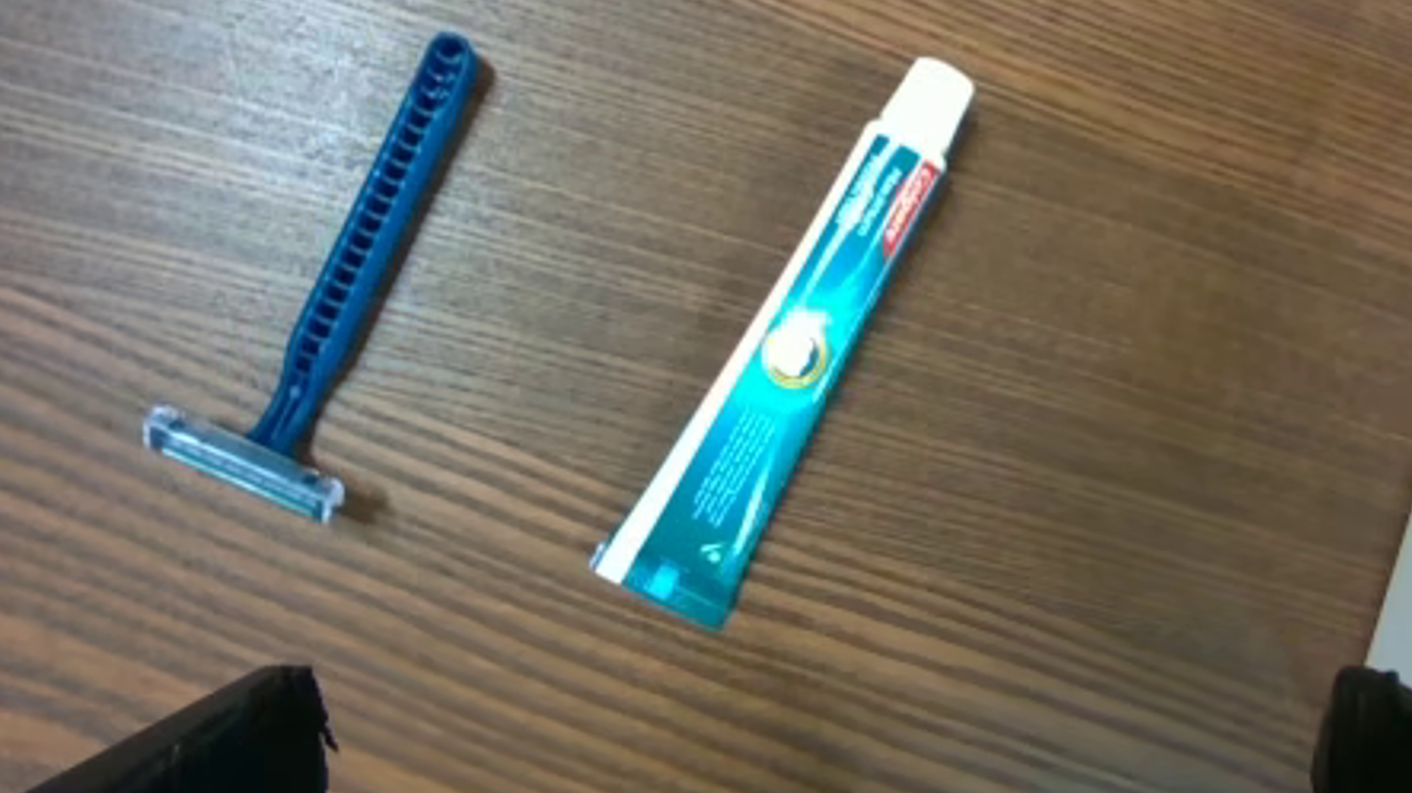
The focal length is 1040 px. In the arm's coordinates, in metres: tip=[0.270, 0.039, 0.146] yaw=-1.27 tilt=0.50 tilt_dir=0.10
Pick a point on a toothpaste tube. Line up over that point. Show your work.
Toothpaste tube: at (674, 555)
Spot straight below the gripper: (752, 514)
Error right in the picture: about -0.018 m
Error up in the picture: about -0.010 m
Picture right, in the arm's axes = (cos(yaw), sin(yaw)) = (cos(-1.27), sin(-1.27)) = (0.296, -0.955)
Picture up, in the arm's axes = (-sin(yaw), cos(yaw)) = (0.955, 0.296)
Move = error right * picture right + error up * picture up = -0.018 * (0.296, -0.955) + (-0.010) * (0.955, 0.296) = (-0.015, 0.014) m
Goal = tip + move = (0.270, 0.039) + (-0.015, 0.014) = (0.255, 0.053) m
Length of the move = sqrt((-0.015)^2 + 0.014^2) = 0.021 m
Lined up before the move (within 0.02 m)? 0.021 >= 0.02, so no
